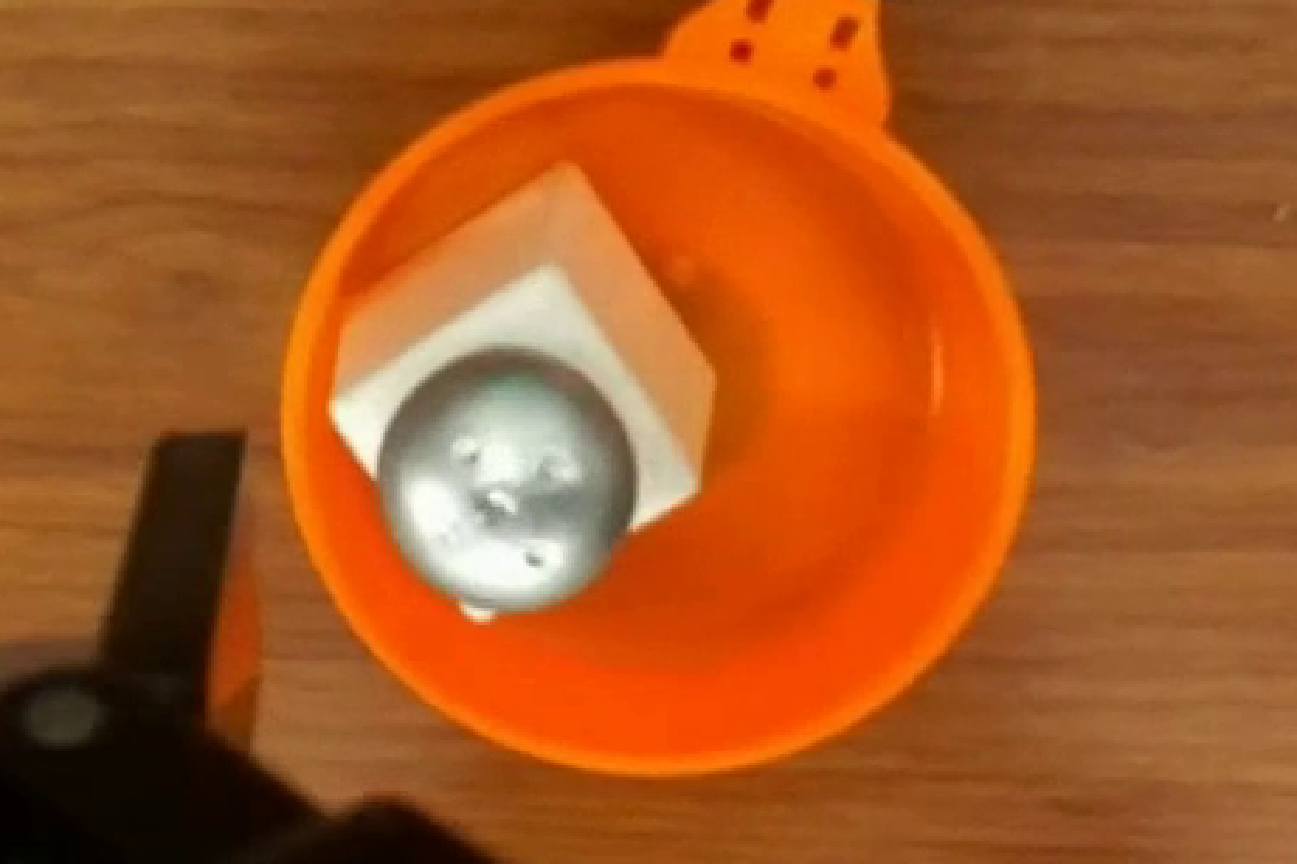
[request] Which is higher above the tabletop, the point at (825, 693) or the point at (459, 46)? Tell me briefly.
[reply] It's the point at (825, 693).
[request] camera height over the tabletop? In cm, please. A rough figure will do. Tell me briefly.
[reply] The camera is at 26 cm.
